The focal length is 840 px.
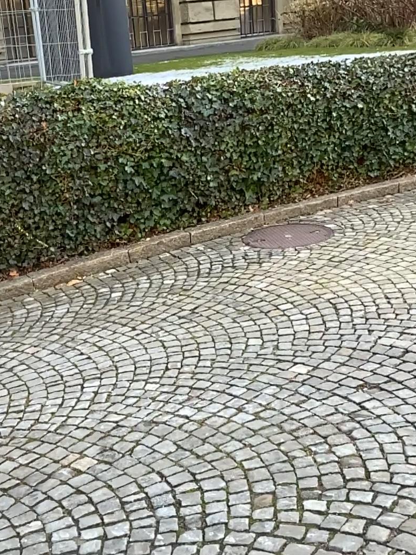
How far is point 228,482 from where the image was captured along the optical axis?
11.1 ft

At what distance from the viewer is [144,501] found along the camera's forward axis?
332cm

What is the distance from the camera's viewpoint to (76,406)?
4.37 metres

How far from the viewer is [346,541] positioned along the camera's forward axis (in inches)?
112

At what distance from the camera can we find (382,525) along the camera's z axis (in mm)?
2925

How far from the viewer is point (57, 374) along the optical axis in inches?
190

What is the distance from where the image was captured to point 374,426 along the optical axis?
373 centimetres

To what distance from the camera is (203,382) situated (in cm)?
445
